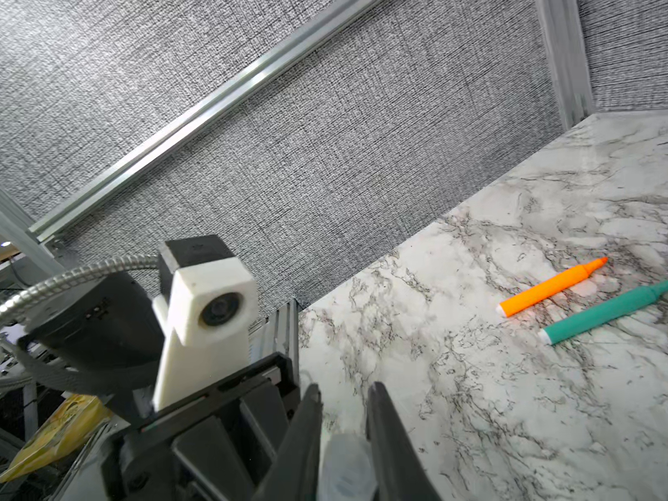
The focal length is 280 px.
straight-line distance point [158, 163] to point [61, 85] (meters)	0.17
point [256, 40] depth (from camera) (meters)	0.48
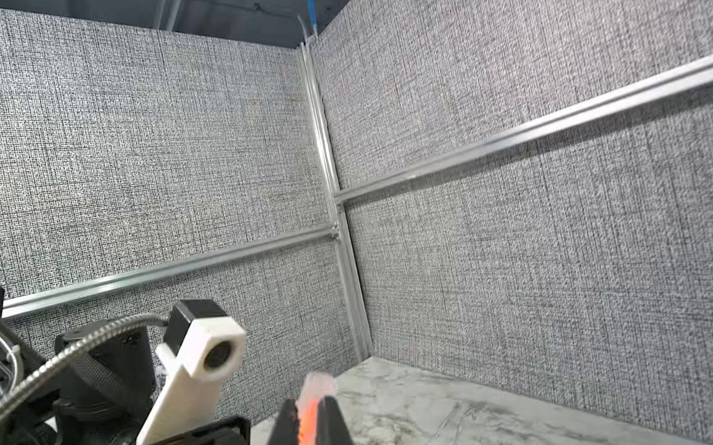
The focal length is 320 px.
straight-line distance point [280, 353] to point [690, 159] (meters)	0.86
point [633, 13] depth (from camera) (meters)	0.54
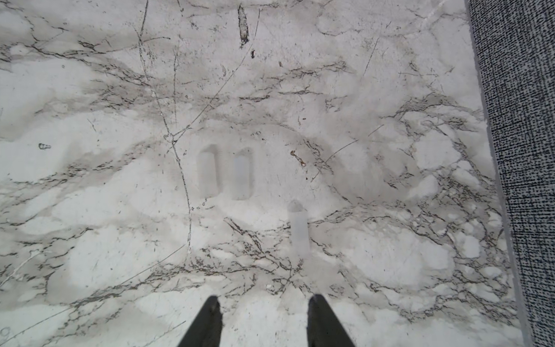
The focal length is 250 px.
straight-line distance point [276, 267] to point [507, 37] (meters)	0.42
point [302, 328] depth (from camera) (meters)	0.22
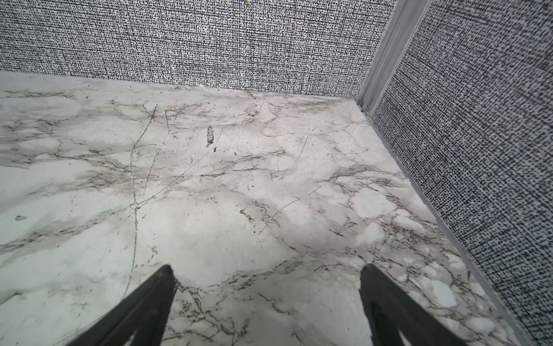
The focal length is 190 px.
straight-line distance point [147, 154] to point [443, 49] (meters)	0.47
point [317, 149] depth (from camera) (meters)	0.30
